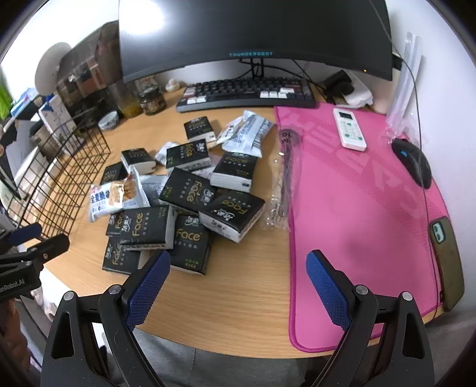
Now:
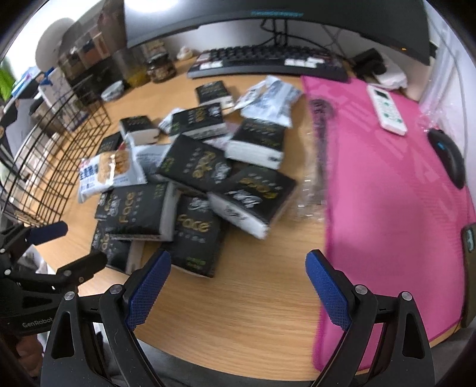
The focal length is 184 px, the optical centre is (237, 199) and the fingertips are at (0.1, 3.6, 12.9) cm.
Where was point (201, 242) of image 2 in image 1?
[195, 248]
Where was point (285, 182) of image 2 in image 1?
[254, 201]
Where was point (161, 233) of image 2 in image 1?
[166, 242]
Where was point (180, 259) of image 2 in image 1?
[180, 261]
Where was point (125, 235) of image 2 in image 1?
[136, 246]
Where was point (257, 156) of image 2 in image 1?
[234, 183]
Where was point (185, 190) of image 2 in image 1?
[181, 211]
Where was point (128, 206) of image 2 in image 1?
[139, 223]
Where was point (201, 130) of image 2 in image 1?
[191, 163]
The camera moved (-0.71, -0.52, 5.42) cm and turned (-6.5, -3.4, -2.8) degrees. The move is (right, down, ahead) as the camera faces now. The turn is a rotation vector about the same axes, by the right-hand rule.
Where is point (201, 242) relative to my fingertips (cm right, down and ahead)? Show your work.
Same point in image 1: (195, 248)
Lens distortion: small
With the camera's turn undone = (195, 248) rotated by (6.5, 3.4, 2.8) degrees = (205, 224)
Shift in y = 224 − 242 = -18 px
Pixels from centre = 224 − 199 = 25 px
Depth = (focal length × move down − pixels from centre × move ahead) ÷ shift = (184 × (-0.52) − 25 × 5.42) ÷ (-18) = (-95.68 − 135.5) ÷ (-18) = -231.18 ÷ (-18) = 12.8 cm
Right of the camera = (x − centre x) × depth ÷ focal length = (201 − 237) × 12.8 ÷ 184 = -2.5 cm
Down from the camera = (y − centre y) × depth ÷ focal length = (242 − 199) × 12.8 ÷ 184 = 3.0 cm
From the fingertips = (right, down, depth) − fingertips = (-2.5, 3.0, 12.8) − (0.1, 3.6, 12.9) = (-2.6, -0.6, -0.1) cm
Would closing now pinch that exact spot? maybe
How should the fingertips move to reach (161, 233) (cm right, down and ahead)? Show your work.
Same point in image 1: (166, 242)
Lens distortion: too large to triangulate
Depth by eye ≈ 12.3 cm
Right of the camera ≈ -5.5 cm
Down from the camera ≈ 2.4 cm
From the fingertips = (right, down, depth) − fingertips = (-5.5, 2.4, 12.3) − (0.1, 3.6, 12.9) = (-5.6, -1.2, -0.6) cm
Would closing now pinch that exact spot? no
